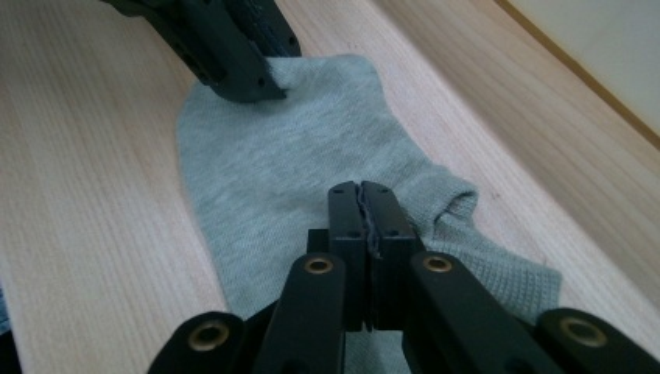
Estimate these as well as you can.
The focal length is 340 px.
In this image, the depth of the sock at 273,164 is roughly 10.4 centimeters.
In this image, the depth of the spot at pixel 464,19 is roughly 14.3 centimeters.
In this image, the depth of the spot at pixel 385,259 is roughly 6.8 centimeters.
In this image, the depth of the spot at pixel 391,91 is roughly 13.2 centimeters.
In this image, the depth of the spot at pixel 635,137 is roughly 12.2 centimeters.
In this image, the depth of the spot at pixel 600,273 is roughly 10.7 centimeters.
